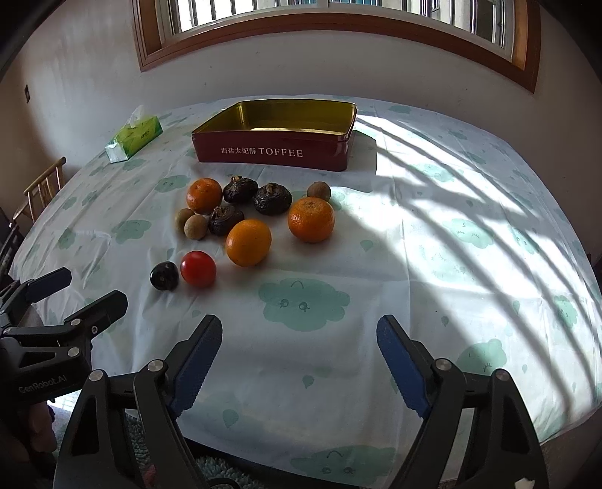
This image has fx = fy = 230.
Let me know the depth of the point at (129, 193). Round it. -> I'd say 29 centimeters.
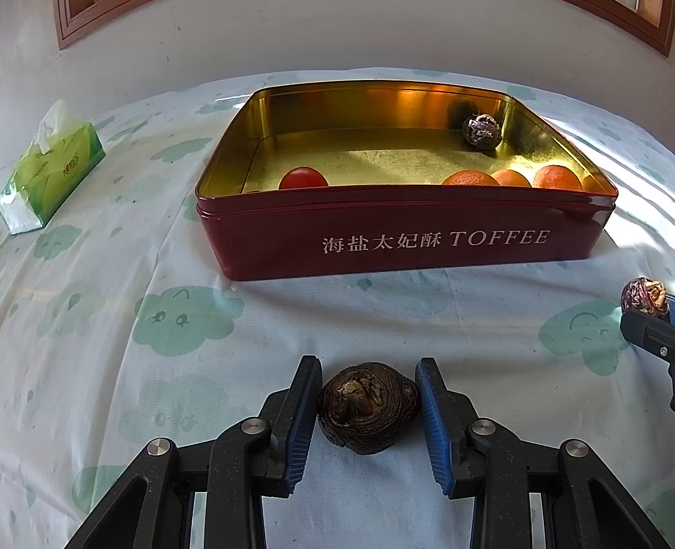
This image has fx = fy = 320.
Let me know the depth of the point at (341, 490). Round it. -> I'd say 10 centimeters.
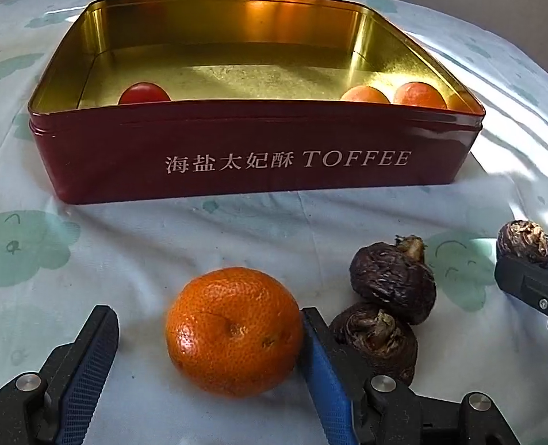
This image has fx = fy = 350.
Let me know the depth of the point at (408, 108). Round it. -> I'd say 15 centimeters.
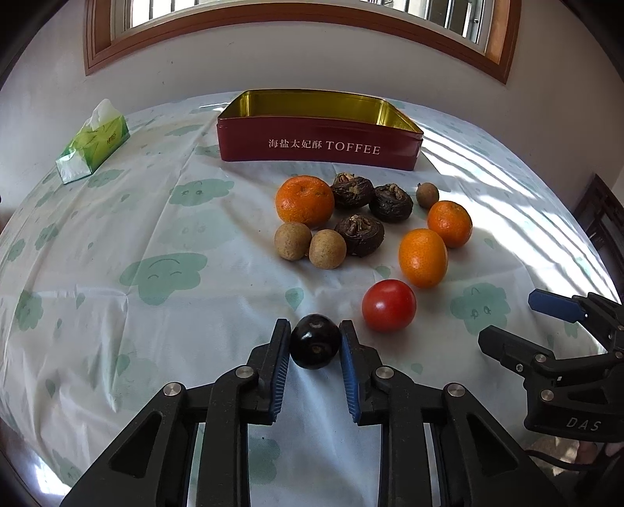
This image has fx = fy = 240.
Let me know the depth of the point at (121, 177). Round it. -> I'd say 22 centimeters.
